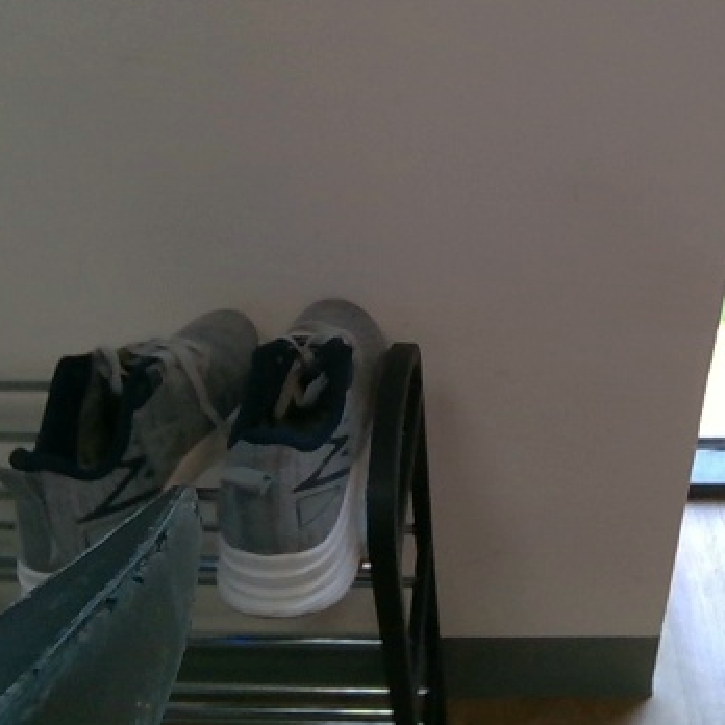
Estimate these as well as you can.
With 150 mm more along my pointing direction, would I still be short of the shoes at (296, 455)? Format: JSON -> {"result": true}
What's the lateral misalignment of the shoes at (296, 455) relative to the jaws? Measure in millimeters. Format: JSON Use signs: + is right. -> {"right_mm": -107}
